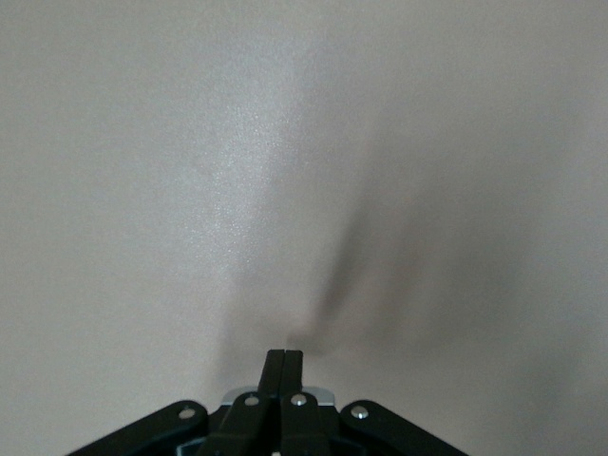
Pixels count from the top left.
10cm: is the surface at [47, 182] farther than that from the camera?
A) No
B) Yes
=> B) Yes
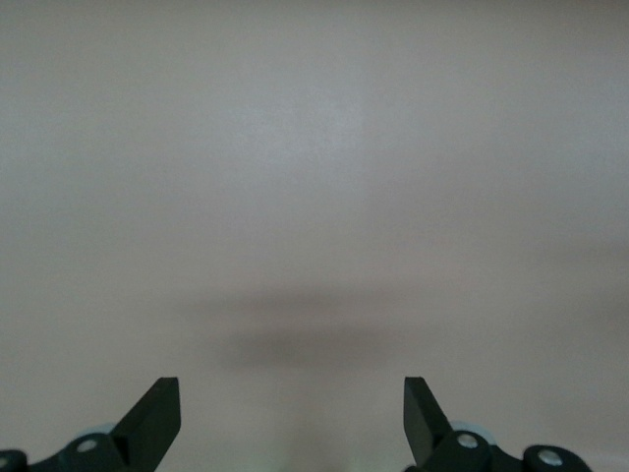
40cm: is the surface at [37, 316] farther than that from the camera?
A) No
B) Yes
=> B) Yes
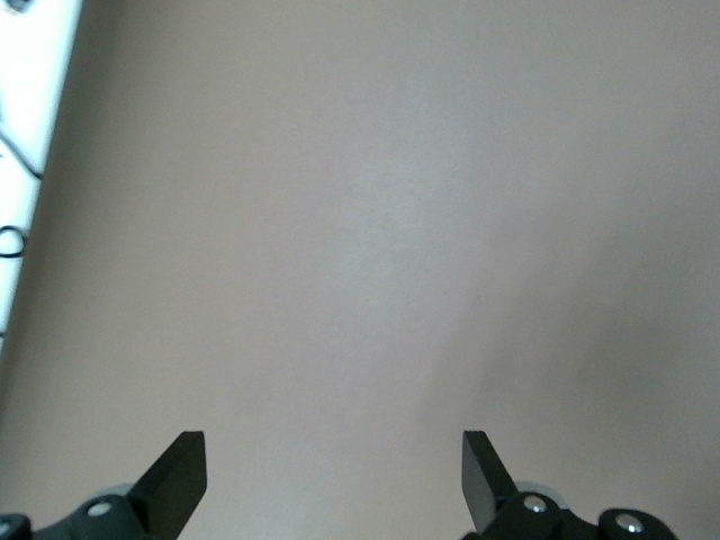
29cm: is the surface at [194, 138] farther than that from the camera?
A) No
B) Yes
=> B) Yes
